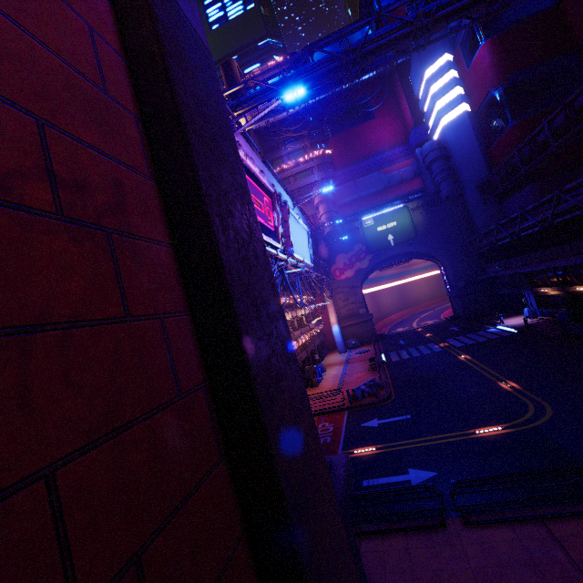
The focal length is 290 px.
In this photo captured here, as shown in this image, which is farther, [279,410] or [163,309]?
[279,410]

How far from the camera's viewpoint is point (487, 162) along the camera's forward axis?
38688 millimetres

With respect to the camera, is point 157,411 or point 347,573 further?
point 347,573

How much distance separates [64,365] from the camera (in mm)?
1162

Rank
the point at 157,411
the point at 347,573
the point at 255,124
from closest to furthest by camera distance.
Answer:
the point at 157,411, the point at 347,573, the point at 255,124

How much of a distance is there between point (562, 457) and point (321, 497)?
41.4ft

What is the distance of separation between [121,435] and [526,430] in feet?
53.3

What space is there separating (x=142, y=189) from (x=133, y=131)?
1.52ft

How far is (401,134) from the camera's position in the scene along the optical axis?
54.3 metres

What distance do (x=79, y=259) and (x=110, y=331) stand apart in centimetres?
37

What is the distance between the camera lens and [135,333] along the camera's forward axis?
1552 millimetres

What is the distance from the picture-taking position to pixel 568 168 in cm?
3108

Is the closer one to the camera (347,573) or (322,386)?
(347,573)

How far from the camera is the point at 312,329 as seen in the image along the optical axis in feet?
128

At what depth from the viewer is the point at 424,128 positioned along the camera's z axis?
48.2 metres

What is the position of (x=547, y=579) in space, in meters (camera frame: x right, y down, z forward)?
(5.67, 6.39, 6.46)

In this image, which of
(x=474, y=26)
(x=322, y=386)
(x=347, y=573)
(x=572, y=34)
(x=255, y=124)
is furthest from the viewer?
(x=474, y=26)

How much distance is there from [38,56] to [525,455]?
15.5m

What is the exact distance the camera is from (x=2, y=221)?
3.61 ft

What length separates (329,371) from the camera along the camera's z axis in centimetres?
3322

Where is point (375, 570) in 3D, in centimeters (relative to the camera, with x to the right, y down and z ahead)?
(226, 749, 782)

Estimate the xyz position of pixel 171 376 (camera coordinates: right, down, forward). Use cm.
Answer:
(-71, 50, 172)

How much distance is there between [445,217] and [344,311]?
66.2 feet
